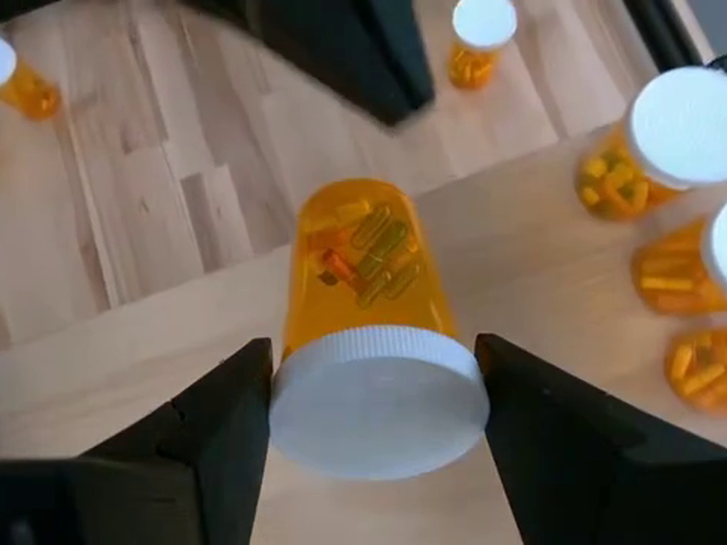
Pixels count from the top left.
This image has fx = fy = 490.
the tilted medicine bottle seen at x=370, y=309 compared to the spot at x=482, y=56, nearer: The tilted medicine bottle seen at x=370, y=309.
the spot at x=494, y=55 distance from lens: 37.6 centimetres.
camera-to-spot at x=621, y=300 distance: 24.1 centimetres.
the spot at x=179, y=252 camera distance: 40.4 centimetres.
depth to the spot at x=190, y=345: 24.6 centimetres.
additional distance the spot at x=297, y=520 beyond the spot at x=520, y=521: 14.6 centimetres.
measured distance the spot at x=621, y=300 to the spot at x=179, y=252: 32.3 centimetres.
